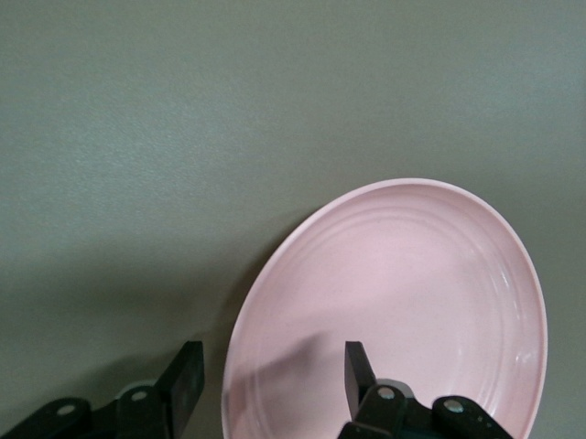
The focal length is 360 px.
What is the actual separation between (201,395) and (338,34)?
198mm

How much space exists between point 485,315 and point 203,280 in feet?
0.555

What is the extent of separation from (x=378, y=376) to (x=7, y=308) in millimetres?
179

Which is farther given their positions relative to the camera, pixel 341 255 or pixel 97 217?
pixel 341 255

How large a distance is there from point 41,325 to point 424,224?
0.621 ft

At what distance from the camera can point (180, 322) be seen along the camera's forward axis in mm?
164

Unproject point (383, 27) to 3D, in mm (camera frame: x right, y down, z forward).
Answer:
(50, -112, 201)

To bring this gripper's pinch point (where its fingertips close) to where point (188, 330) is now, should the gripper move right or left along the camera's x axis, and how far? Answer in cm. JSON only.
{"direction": "left", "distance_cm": 4.0}

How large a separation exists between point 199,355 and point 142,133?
0.330 ft

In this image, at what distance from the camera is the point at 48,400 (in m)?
0.146

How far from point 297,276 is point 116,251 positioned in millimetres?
83

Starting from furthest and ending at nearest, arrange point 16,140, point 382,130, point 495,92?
1. point 495,92
2. point 382,130
3. point 16,140

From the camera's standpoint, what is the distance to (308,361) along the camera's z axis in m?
0.183

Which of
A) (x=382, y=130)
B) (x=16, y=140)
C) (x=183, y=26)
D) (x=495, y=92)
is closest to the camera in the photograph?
(x=16, y=140)

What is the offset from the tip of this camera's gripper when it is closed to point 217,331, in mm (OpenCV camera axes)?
(-27, -10, 6)

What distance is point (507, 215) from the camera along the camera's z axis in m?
0.236

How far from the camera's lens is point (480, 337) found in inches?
8.52

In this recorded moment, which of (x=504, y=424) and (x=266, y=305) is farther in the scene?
(x=504, y=424)

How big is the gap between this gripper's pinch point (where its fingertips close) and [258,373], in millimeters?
14

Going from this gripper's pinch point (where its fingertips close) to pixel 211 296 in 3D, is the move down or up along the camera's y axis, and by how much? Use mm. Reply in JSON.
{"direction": "up", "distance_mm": 27}

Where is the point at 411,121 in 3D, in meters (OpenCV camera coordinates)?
(0.068, -0.060, 0.208)

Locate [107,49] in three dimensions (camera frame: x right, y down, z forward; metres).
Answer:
(-0.082, -0.076, 0.153)

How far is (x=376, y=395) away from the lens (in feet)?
0.362

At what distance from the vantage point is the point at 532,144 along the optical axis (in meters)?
0.243

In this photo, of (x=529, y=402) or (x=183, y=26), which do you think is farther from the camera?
(x=529, y=402)

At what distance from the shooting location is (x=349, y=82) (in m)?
0.194

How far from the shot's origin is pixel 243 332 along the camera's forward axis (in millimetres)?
159
